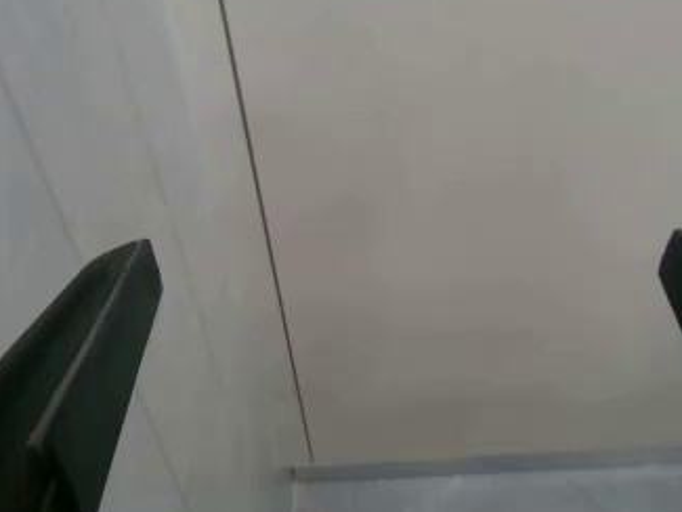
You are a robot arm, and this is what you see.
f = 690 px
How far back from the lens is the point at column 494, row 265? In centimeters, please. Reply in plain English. Looks like 60.6 cm.
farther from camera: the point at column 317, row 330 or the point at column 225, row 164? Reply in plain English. That would be the point at column 317, row 330.
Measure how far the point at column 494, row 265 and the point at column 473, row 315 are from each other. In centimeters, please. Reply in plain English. About 6.4 cm apart.
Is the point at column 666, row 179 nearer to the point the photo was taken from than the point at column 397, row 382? Yes
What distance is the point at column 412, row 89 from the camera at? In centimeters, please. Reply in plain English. I'd estimate 50.1 cm.
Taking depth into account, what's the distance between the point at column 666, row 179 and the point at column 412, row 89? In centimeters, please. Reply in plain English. Roughly 22.3 cm in a straight line.
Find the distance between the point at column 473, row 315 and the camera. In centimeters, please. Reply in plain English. Estimated at 64.7 cm.
